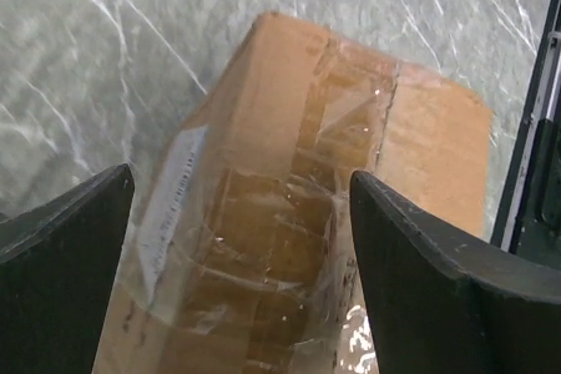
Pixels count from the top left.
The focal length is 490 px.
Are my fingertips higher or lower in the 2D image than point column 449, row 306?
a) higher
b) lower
a)
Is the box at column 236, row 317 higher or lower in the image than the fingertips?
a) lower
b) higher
a)
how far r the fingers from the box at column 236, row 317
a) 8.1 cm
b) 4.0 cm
b)
